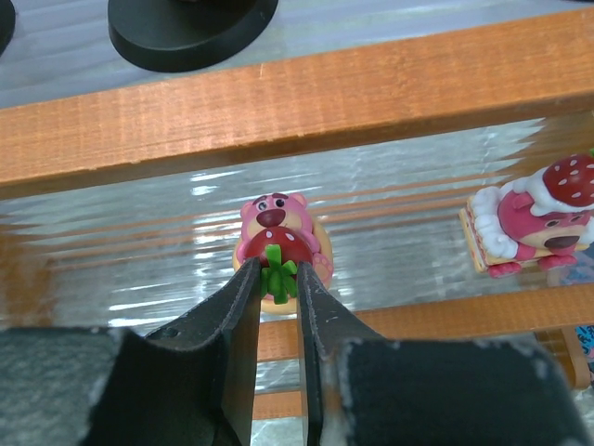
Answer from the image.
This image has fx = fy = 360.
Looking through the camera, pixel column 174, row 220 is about 36cm away.
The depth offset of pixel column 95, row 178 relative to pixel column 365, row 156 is -27cm.
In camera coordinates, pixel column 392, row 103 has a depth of 8cm.
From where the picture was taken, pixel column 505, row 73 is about 8cm away.
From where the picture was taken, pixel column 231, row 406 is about 8cm away.
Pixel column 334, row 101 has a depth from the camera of 8cm.
